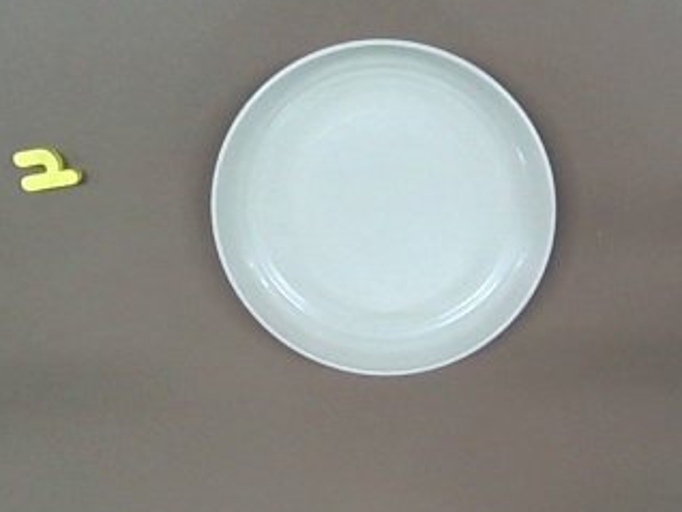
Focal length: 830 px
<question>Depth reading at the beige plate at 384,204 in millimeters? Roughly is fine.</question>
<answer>501</answer>
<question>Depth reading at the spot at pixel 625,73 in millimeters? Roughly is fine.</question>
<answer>470</answer>
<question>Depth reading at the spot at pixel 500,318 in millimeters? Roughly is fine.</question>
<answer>500</answer>
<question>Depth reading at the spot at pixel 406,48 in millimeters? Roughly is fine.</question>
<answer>457</answer>
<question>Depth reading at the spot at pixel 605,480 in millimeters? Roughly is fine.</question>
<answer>543</answer>
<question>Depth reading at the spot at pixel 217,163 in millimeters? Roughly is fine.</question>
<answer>481</answer>
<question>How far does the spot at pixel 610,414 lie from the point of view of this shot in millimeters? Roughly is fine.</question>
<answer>529</answer>
